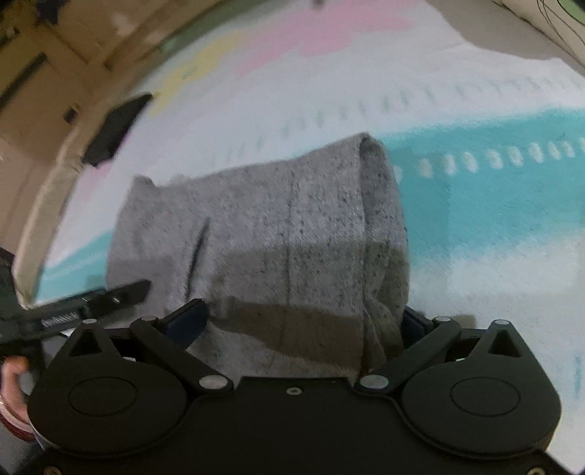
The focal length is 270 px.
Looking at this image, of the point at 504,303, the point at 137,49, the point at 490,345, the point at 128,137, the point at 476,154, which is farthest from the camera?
the point at 137,49

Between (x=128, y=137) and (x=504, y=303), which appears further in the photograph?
(x=128, y=137)

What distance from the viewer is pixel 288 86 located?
27.6 cm

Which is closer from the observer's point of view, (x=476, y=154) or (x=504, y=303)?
(x=504, y=303)

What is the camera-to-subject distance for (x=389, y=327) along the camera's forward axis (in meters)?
0.110

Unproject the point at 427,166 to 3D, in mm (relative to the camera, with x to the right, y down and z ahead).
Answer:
(82, -48, 157)

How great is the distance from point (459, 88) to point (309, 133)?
0.448 ft

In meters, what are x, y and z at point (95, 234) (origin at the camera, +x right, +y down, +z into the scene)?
(-0.360, -0.013, 0.388)

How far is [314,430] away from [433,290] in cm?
10.7

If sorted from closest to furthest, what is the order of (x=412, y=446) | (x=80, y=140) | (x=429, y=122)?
1. (x=412, y=446)
2. (x=429, y=122)
3. (x=80, y=140)

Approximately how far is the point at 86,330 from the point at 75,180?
975mm

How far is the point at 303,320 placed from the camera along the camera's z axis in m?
0.127

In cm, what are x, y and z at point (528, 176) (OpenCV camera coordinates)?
(14.0, -4.0, 12.1)

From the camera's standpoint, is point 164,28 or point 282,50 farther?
point 164,28

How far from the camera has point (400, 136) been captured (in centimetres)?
17.6

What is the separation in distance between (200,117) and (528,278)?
411 millimetres

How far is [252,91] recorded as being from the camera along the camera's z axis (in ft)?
1.017

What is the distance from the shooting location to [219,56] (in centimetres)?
45.9

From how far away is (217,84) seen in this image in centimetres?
38.0

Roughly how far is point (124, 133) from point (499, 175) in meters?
0.739

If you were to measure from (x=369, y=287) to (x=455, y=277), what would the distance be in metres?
0.049

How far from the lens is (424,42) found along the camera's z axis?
0.691 feet

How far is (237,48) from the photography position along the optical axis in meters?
0.429
